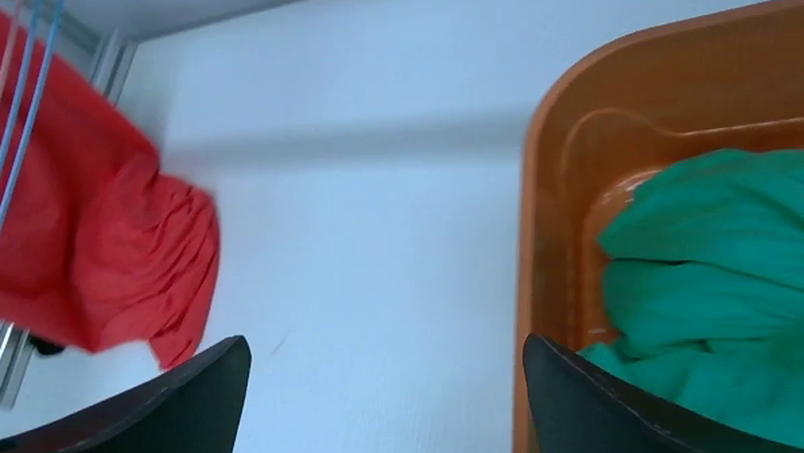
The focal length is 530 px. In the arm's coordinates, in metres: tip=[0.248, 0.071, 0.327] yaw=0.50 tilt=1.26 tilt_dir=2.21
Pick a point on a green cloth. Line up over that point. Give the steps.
Green cloth: at (713, 273)
Where the gripper would land: (508, 407)
Offset right in the image ≈ 0.112 m
Offset up in the image ≈ 0.069 m
Image right, in the arm's axes = (cos(yaw), sin(yaw)) = (cos(0.50), sin(0.50)) = (0.878, 0.479)
Image up, in the arm's axes = (-sin(yaw), cos(yaw)) = (-0.479, 0.878)
Move = offset right * image right + offset up * image up = 0.112 * (0.878, 0.479) + 0.069 * (-0.479, 0.878) = (0.065, 0.114) m
New position = tip + move = (0.248, 0.071) + (0.065, 0.114) = (0.313, 0.185) m
Distance to move = sqrt(0.065^2 + 0.114^2) = 0.131 m
Lined up already (within 0.02 m)? 0.131 >= 0.02, so no
